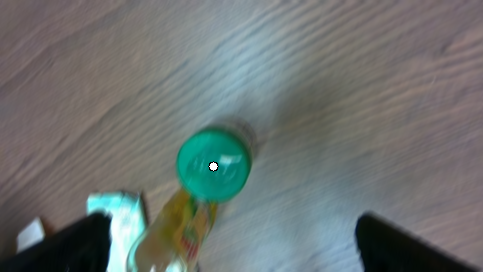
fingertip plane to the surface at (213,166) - 4.3 in
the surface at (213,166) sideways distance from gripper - 0.9 in left
